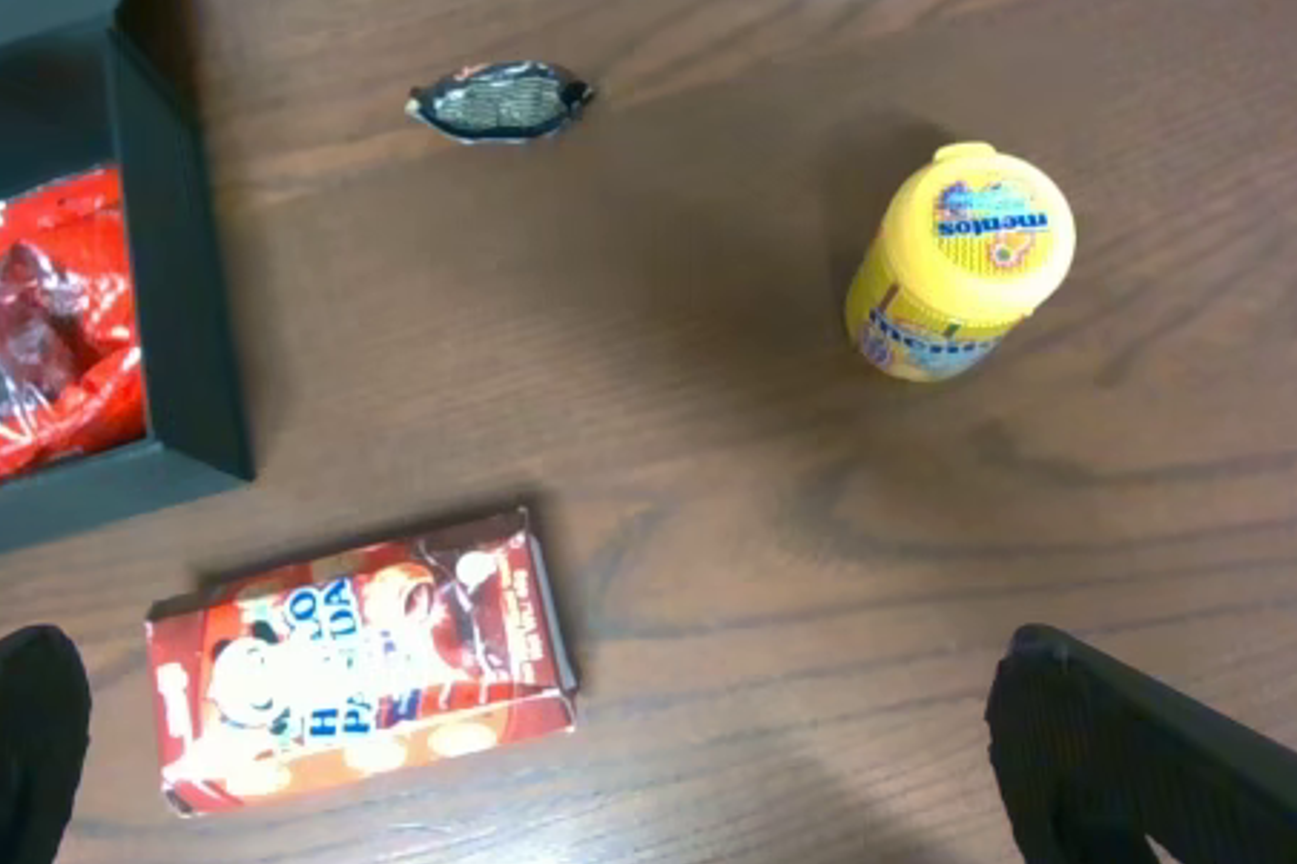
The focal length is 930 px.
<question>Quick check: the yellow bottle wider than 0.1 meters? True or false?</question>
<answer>False</answer>
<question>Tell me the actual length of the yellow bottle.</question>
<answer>~0.091 meters</answer>
